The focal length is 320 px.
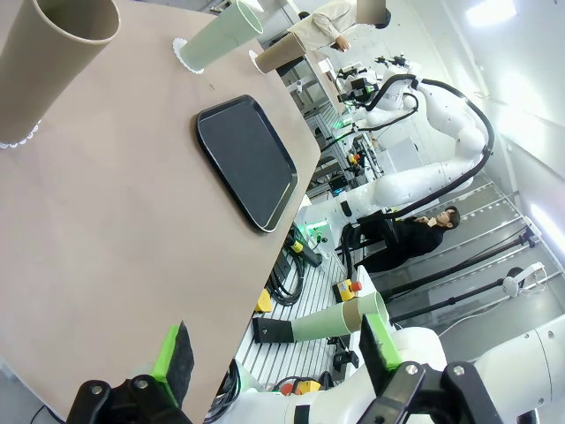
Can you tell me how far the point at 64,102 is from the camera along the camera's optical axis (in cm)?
30.1

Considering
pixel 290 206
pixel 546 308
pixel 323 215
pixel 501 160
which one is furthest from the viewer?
pixel 501 160

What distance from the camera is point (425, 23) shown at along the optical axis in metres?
4.20

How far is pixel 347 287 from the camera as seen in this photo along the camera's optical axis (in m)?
1.19

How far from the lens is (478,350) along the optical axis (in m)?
2.52

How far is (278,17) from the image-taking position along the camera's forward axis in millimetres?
3971

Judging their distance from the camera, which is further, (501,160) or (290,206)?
(501,160)

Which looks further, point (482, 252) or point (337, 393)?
point (482, 252)

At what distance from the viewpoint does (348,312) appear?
754 mm

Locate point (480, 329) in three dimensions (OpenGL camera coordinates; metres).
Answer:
(2.030, -1.159, -2.661)

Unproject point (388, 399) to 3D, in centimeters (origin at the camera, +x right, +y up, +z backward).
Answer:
(3.3, -5.6, -8.2)

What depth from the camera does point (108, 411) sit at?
7.7cm

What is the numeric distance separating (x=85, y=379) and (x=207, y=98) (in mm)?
539

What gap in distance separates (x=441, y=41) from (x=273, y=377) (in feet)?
17.23

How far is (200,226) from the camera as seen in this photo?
45.4cm

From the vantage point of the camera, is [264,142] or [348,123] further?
[348,123]

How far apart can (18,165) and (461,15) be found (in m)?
4.70

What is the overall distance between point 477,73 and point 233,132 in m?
4.40

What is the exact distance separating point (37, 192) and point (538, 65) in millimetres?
3665

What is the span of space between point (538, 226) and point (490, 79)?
6.515 feet

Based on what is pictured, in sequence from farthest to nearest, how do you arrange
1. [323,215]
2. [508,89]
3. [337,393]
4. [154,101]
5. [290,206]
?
[508,89], [323,215], [290,206], [154,101], [337,393]

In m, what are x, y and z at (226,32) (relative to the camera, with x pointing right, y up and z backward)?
(-0.103, 0.344, -0.528)

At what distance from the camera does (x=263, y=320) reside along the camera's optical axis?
71.4cm
